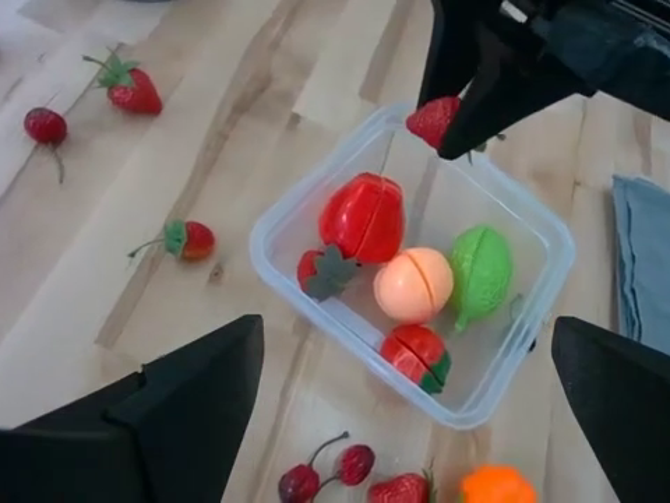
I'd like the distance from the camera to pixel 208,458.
Approximately 0.081 m
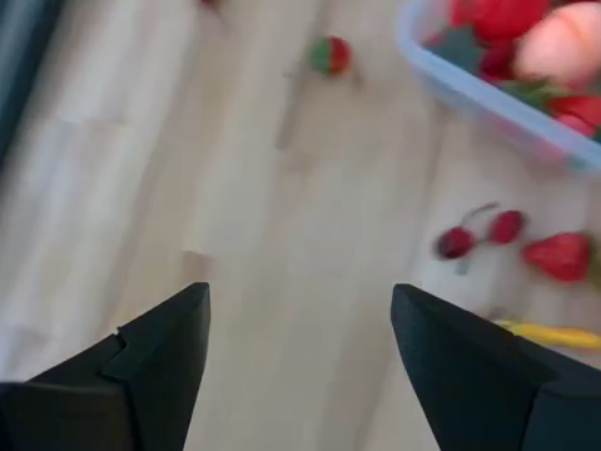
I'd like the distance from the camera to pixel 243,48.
Approximately 0.332 m
